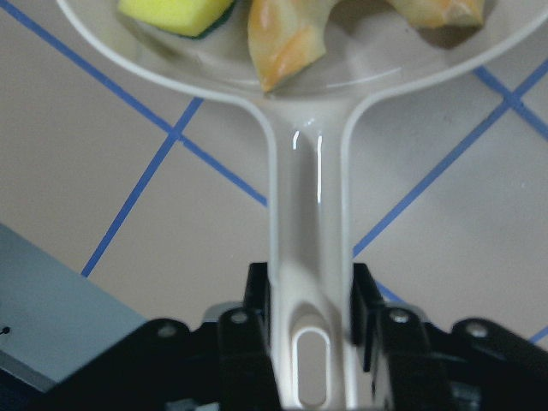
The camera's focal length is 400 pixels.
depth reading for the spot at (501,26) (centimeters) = 18.2
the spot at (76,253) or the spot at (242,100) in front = spot at (242,100)
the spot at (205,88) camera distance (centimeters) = 16.1
